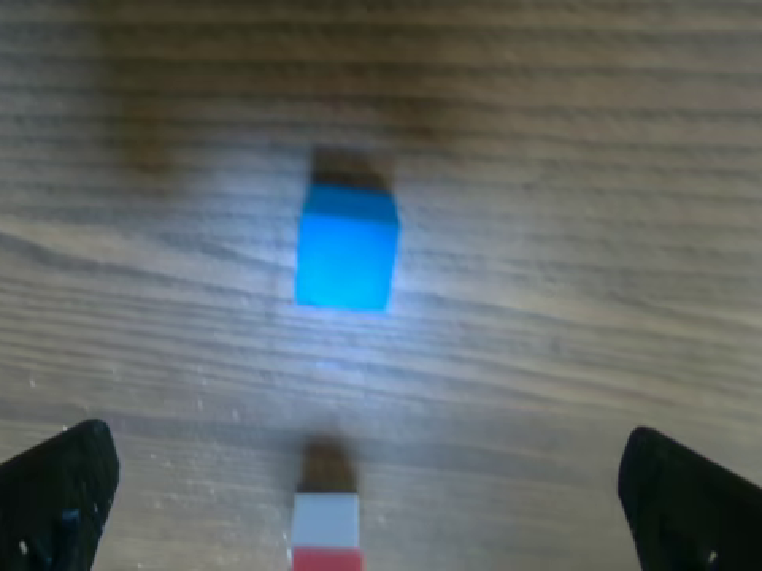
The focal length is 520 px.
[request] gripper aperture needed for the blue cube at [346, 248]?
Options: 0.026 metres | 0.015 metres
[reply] 0.026 metres
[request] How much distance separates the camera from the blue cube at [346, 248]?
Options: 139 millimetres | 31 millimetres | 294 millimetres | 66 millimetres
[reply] 139 millimetres
